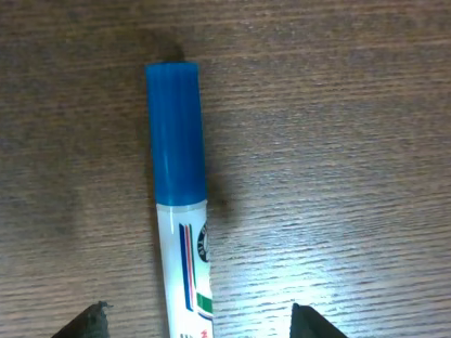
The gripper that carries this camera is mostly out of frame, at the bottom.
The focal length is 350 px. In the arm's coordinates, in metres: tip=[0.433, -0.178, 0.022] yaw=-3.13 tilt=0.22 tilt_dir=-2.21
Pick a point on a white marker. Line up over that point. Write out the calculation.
White marker: at (172, 76)
Going straight down, the gripper lands at: (195, 294)
Gap right in the picture ≈ -0.005 m
Gap up in the picture ≈ 0.064 m
Picture right, in the arm's axes = (cos(yaw), sin(yaw)) = (cos(-3.13), sin(-3.13)) = (-1.000, -0.012)
Picture up, in the arm's axes = (-sin(yaw), cos(yaw)) = (0.012, -1.000)
Move = gap right × picture right + gap up × picture up = -0.005 × (-1.000, -0.012) + 0.064 × (0.012, -1.000) = (0.006, -0.064) m
New position = tip + move = (0.433, -0.178) + (0.006, -0.064) = (0.439, -0.242) m
Distance to move = √(0.006² + (-0.064)²) = 0.064 m
Lined up before moving (within 0.02 m)? 0.064 ≥ 0.02, so no
